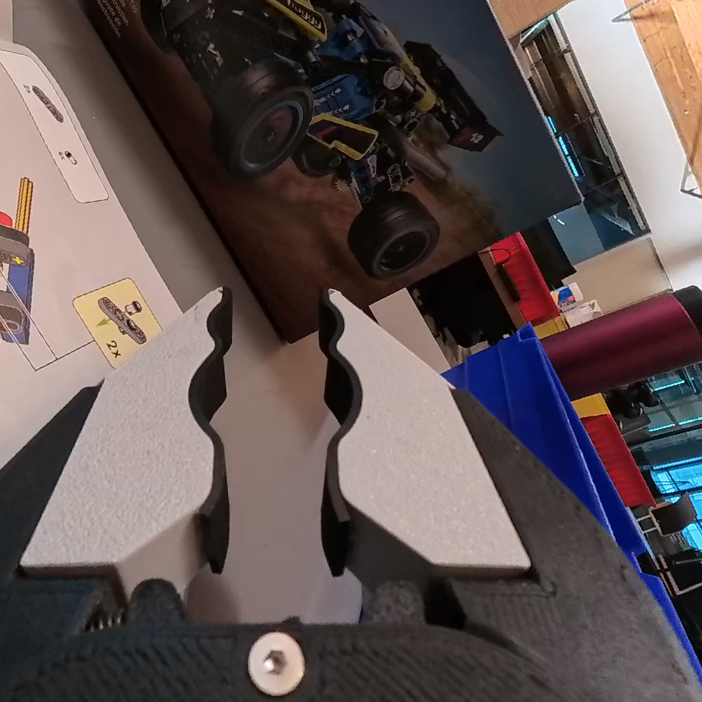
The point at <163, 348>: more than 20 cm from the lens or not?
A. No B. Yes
A.
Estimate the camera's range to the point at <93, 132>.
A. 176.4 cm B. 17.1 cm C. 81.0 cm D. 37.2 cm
B.
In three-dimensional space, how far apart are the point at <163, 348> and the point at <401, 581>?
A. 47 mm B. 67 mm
B.
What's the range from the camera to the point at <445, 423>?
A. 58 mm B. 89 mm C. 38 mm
B.
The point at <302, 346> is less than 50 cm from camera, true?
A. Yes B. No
A.
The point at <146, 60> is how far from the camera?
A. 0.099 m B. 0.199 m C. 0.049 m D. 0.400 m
B.
